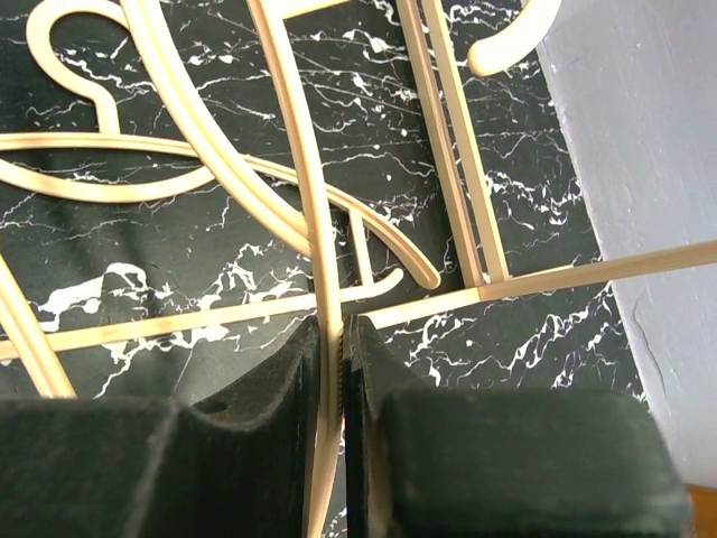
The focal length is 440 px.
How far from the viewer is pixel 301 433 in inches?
3.44

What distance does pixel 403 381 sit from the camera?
0.09 metres

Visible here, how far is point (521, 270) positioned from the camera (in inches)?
17.09

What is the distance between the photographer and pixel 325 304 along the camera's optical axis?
13.6 centimetres

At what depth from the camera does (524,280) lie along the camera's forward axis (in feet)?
1.07

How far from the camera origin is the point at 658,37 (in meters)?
0.45

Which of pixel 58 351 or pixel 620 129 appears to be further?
pixel 620 129

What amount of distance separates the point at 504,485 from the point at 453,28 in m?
0.49

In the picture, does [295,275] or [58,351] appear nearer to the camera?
[58,351]

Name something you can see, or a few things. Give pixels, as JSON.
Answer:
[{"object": "thin pale hanger", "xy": [308, 168]}]

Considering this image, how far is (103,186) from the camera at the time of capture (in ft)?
0.79

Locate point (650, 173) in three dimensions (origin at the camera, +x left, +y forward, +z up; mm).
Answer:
(-318, 477, 109)

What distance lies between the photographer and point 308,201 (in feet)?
0.43

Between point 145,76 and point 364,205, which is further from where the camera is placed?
point 364,205

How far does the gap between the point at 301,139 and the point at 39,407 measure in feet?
0.35

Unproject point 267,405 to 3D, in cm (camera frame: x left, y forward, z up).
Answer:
(1.5, 7.3, -2.2)

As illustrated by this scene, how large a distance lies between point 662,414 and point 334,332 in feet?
1.82

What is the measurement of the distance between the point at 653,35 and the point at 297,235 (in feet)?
1.67
